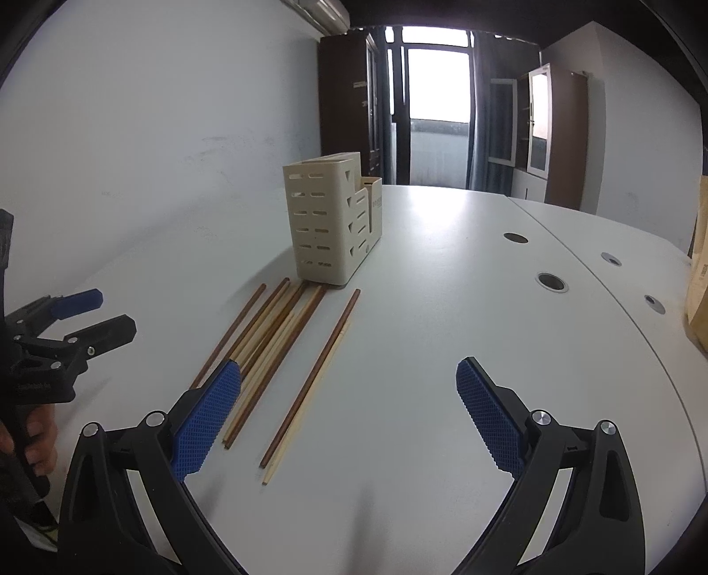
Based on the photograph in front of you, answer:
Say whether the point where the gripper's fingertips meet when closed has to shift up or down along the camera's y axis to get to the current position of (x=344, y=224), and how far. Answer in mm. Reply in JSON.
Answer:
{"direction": "up", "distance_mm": 117}

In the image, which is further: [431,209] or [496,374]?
[431,209]

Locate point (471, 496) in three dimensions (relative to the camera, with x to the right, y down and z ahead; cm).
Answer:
(8.2, 14.4, 13.5)

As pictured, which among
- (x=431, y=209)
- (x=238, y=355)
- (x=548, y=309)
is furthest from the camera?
(x=431, y=209)

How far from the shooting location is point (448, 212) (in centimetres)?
65.6

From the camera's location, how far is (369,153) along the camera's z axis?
6.882 ft

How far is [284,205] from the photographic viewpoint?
79.9 cm

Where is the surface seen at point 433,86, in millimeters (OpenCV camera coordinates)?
(918, -2357, 2411)

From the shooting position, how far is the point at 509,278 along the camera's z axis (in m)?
0.378

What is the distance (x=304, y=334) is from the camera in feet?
0.956

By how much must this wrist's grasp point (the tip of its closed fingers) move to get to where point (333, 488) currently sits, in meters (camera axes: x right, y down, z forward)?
(-0.015, 0.100, 0.021)

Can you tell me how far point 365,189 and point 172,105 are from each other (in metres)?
0.932

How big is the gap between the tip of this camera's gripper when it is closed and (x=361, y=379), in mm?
117

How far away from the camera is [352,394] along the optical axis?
22.4cm

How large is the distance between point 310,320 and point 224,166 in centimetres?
111.3

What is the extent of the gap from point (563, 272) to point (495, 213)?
0.335 meters

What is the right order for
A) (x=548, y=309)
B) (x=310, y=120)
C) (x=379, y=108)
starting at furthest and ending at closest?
(x=379, y=108) → (x=310, y=120) → (x=548, y=309)

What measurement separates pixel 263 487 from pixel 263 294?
0.263 metres

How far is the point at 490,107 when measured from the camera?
2.210 meters

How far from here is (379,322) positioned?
30.7cm

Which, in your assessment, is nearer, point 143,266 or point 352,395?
point 352,395

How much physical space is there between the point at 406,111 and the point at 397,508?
339.4cm

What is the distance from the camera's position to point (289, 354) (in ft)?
0.873

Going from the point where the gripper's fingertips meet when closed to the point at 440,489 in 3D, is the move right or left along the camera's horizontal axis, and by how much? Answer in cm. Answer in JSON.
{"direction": "right", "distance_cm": 5.9}

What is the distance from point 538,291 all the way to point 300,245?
1.166 feet

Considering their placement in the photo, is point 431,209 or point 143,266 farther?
point 431,209

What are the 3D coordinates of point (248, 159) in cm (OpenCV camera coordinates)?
(-55.6, -68.2, 123.3)
